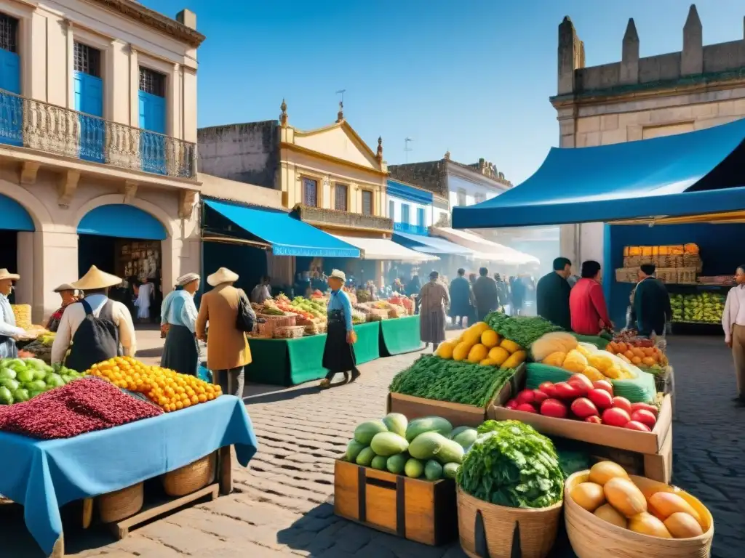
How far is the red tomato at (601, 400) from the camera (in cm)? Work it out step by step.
Endpoints: (587, 397), (612, 397)
Real span ~ 18.0 cm
Span in the image = 612 - 587 = 25 px
Focal length ~ 520 px
Depth = focal length * real span / span in the image = 520 * 18.0 / 25 = 374.4 cm
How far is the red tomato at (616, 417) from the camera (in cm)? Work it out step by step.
Endpoints: (602, 414), (630, 419)
Real span ~ 19.8 cm
Span in the image = sqrt((630 - 602)**2 + (419 - 414)**2) = 28 px
Depth = focal length * real span / span in the image = 520 * 19.8 / 28 = 367.7 cm
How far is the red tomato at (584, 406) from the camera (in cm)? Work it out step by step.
Endpoints: (570, 410), (598, 410)
Real span ~ 19.1 cm
Span in the image = 598 - 570 = 28 px
Depth = focal length * real span / span in the image = 520 * 19.1 / 28 = 354.7 cm
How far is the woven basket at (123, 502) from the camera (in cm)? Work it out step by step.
Endpoints: (99, 512), (143, 497)
Real span ~ 30.6 cm
Span in the image = sqrt((143 - 99)**2 + (512 - 497)**2) = 46 px
Depth = focal length * real span / span in the image = 520 * 30.6 / 46 = 345.9 cm
